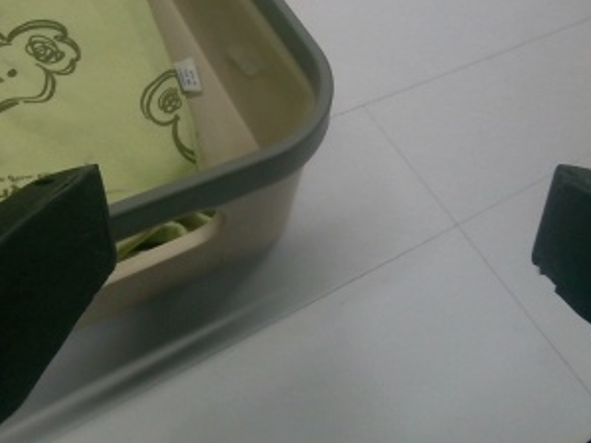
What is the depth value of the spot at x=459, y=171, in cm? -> 24.1 cm
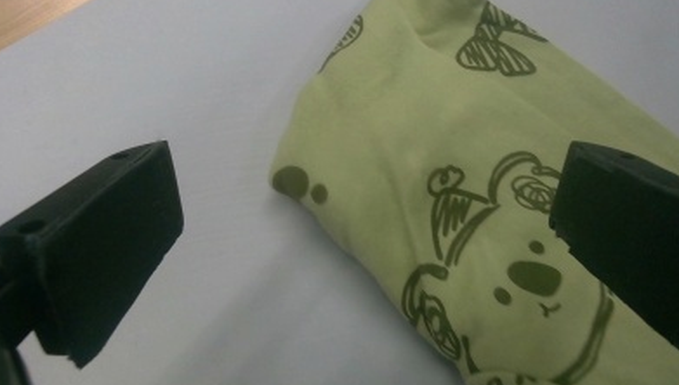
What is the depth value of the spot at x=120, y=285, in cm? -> 6.8 cm
